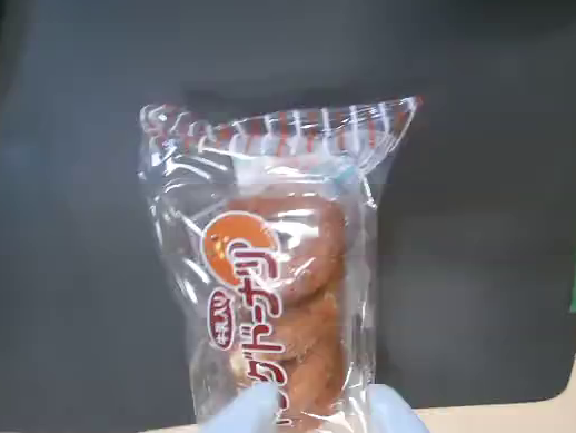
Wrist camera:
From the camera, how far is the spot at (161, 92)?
0.147 meters

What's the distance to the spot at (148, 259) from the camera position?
0.172 meters

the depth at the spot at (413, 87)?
0.138 meters

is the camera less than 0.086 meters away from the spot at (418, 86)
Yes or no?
no

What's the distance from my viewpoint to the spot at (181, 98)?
0.147 meters

